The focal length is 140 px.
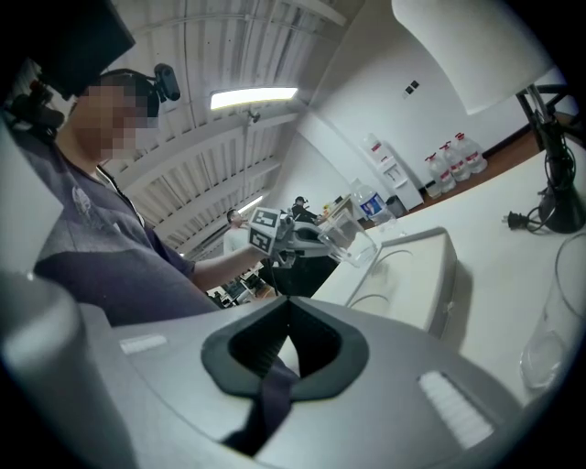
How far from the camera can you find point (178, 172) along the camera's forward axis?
1815mm

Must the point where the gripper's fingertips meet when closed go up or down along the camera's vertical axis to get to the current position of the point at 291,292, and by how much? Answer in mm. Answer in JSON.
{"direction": "down", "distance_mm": 411}

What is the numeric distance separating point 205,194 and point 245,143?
4.866 feet

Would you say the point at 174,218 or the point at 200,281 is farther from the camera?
the point at 174,218

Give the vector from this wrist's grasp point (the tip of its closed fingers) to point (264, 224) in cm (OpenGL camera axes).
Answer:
(-5.0, 6.3, -18.0)

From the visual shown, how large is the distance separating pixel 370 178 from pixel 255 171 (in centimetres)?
262.5

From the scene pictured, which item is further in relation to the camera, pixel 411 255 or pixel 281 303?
pixel 411 255

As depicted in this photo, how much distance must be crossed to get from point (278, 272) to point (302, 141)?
291.8 cm

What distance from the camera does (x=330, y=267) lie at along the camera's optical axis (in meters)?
0.913

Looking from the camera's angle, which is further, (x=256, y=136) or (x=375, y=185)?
(x=256, y=136)

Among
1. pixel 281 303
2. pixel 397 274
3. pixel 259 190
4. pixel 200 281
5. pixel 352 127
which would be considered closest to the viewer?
pixel 281 303

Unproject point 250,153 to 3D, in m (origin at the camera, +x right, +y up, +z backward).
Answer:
(-0.918, 1.721, -2.812)

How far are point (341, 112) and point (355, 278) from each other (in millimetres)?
2649

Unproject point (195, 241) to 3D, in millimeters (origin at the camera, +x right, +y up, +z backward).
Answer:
(-2883, -355, -3661)

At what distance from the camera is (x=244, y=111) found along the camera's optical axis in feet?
5.670

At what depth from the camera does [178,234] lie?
3027 millimetres

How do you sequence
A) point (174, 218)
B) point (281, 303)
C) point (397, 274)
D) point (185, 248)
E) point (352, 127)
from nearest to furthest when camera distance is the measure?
point (281, 303)
point (397, 274)
point (352, 127)
point (174, 218)
point (185, 248)

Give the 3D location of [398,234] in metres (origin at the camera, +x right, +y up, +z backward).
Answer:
(0.311, -0.015, -0.339)

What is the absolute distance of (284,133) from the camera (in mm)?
2898

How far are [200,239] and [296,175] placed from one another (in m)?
3.400

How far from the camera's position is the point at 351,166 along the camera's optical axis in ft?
7.431

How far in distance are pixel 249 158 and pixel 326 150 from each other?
69.04 inches

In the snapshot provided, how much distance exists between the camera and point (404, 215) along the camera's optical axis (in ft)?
5.910

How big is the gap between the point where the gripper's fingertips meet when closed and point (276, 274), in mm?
941

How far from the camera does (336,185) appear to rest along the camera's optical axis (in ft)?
9.601

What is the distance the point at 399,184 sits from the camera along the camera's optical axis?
1.661m

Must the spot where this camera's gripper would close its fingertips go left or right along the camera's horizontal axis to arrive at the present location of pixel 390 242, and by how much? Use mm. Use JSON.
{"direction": "right", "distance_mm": 218}
